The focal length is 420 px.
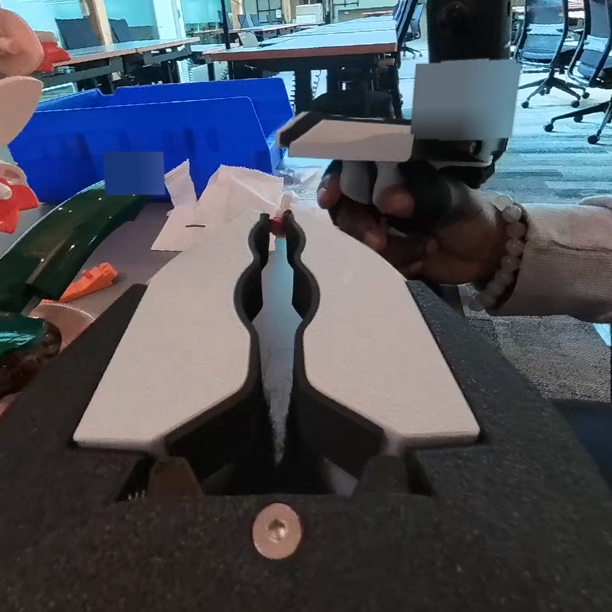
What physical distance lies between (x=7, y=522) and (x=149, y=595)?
0.94 inches

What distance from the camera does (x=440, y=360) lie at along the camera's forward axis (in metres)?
0.080

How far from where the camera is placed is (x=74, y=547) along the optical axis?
0.052 metres

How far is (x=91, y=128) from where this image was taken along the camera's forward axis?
0.380m

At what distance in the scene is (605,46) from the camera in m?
2.504

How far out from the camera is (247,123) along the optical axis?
36.7 centimetres

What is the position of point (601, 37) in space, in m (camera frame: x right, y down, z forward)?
(1.889, -1.750, 2.567)

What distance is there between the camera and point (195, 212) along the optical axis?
35.6 cm

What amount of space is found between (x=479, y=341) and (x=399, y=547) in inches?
1.71

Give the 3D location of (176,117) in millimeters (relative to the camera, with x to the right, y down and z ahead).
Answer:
(-126, -184, 367)

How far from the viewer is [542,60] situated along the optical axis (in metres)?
3.530

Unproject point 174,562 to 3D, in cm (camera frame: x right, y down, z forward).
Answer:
(-1.5, 2.8, 5.1)

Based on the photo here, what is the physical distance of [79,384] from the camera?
0.238ft

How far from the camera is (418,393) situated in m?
0.075
